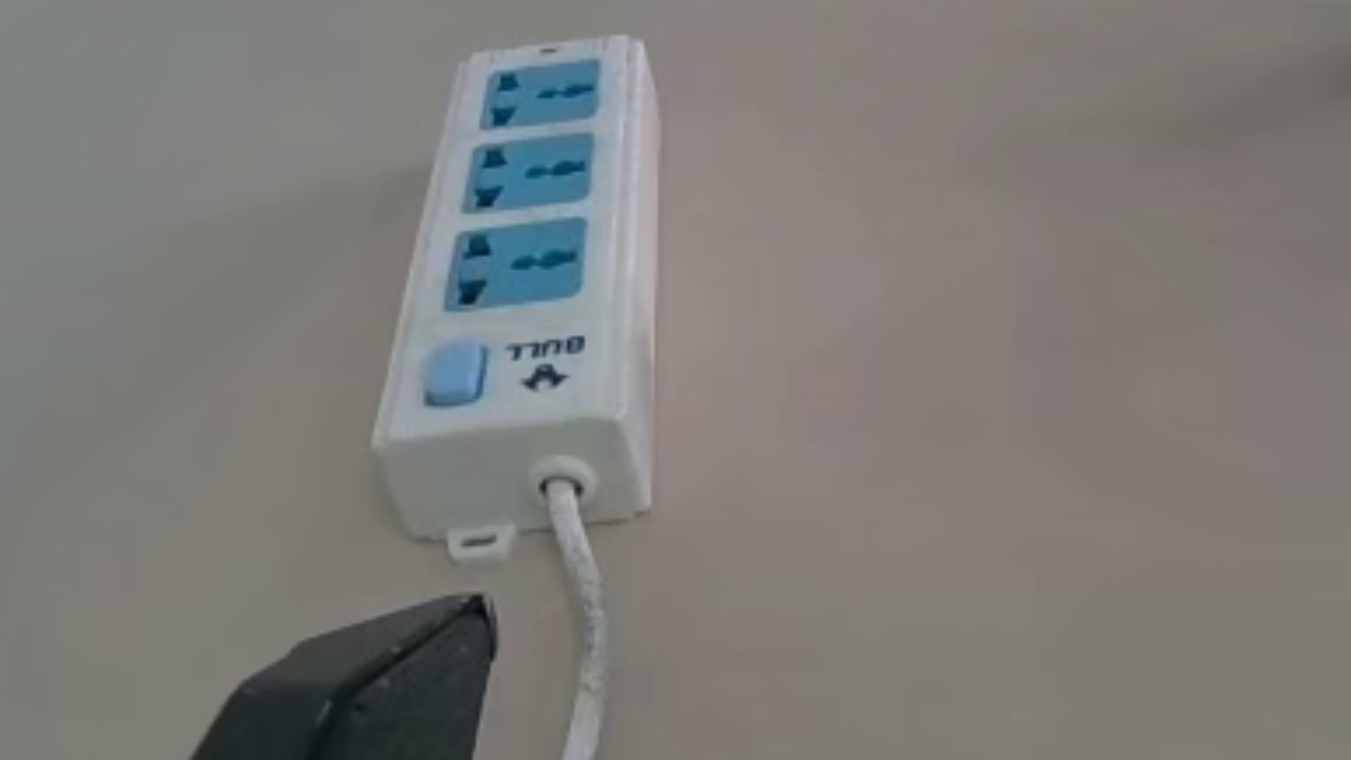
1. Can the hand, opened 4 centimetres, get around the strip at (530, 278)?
No.
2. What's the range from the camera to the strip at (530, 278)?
Somewhere near 32.1 centimetres.
